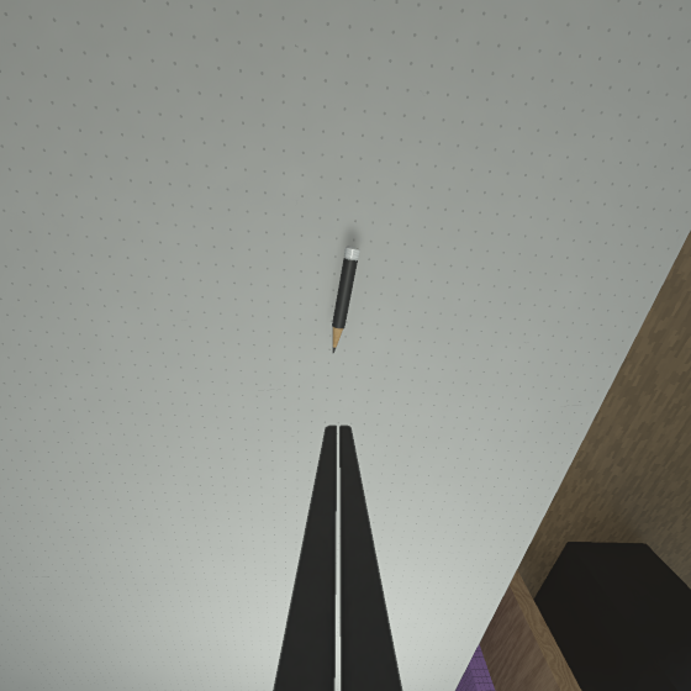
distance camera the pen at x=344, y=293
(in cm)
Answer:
21.0 centimetres.
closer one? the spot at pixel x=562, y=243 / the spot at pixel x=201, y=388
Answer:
The spot at pixel x=562, y=243.
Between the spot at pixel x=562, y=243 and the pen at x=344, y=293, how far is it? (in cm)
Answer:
16.8 centimetres.
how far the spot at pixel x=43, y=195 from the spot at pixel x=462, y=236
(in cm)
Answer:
29.2 centimetres.
